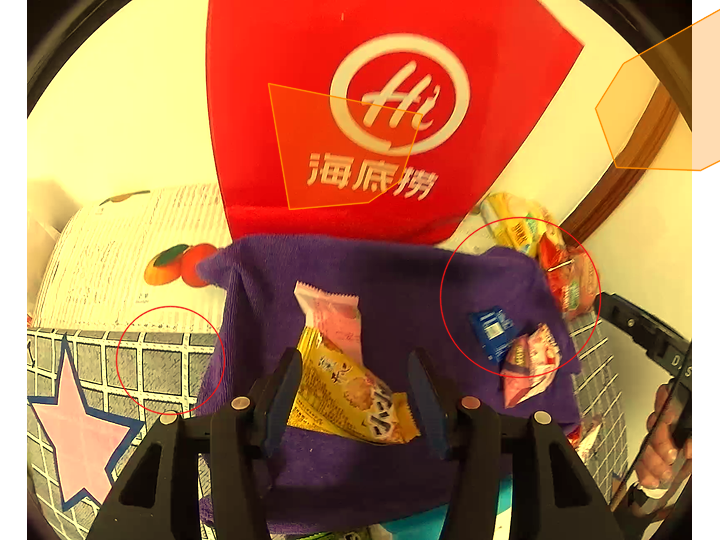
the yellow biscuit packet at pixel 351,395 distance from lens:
13.1 cm
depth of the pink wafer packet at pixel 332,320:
18.1 cm
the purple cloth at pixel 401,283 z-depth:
22.5 cm
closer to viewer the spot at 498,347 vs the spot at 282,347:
the spot at 282,347
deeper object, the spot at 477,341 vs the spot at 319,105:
the spot at 477,341
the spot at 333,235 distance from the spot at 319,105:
11.8 cm
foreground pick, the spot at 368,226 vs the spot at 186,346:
the spot at 186,346
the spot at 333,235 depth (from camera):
21.9 cm
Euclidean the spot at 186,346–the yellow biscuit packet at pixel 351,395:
13.1 cm
